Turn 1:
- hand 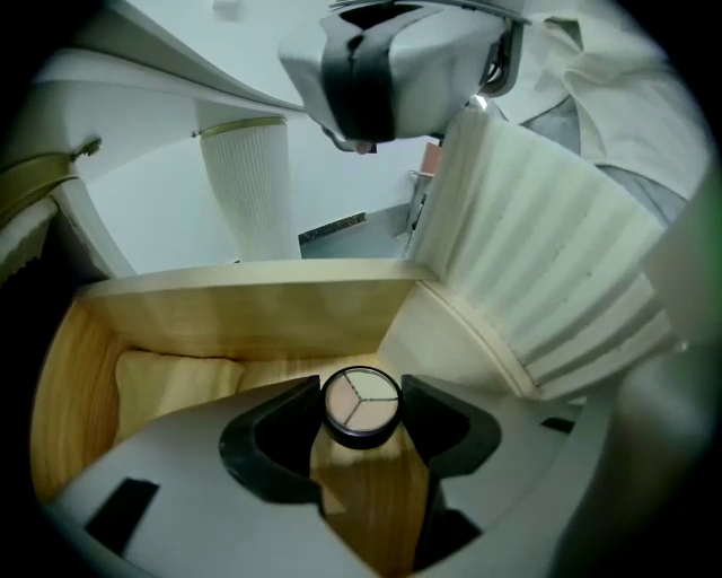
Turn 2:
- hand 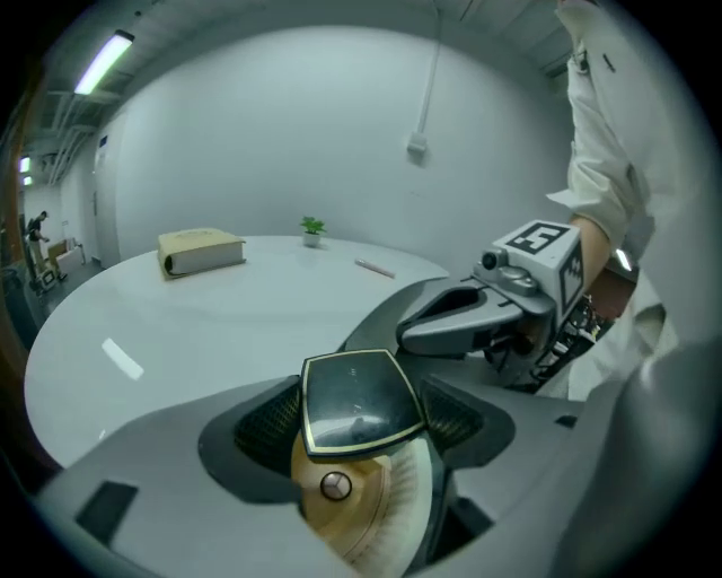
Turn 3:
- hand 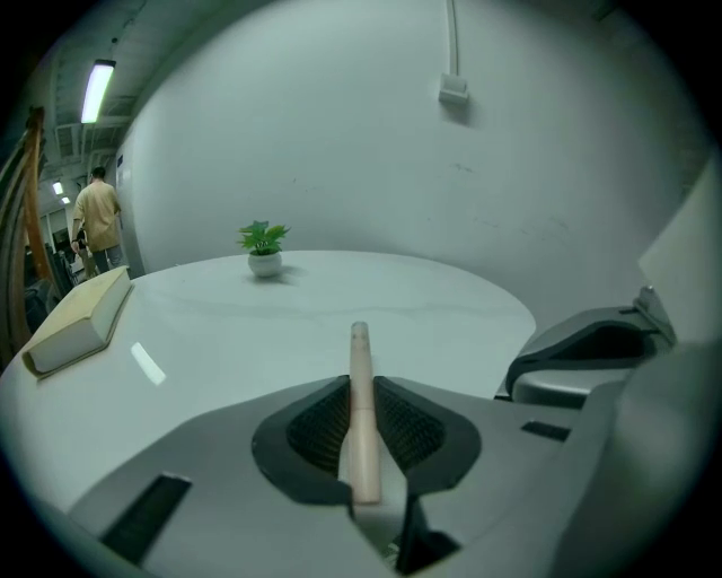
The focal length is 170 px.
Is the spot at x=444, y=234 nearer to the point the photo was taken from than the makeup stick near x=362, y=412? No
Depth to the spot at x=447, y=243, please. 54.4 centimetres
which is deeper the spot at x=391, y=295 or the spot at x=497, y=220 The spot at x=497, y=220
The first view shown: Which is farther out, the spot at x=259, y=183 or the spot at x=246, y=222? The spot at x=246, y=222
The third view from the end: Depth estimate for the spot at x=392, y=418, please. 7.7 centimetres
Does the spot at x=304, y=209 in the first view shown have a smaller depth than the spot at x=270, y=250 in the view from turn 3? No
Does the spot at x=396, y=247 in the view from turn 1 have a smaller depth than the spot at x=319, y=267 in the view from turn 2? No
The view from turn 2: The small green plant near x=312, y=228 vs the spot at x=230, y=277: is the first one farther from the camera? Yes
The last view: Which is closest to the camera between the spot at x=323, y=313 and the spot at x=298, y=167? The spot at x=323, y=313
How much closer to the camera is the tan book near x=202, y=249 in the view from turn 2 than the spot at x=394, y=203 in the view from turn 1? 116.1 centimetres
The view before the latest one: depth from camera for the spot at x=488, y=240 89.7 centimetres
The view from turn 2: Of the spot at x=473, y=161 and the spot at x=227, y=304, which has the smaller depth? The spot at x=227, y=304
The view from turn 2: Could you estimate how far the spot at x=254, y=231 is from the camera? 91.3 centimetres
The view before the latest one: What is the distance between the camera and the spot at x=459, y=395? 6.1 centimetres
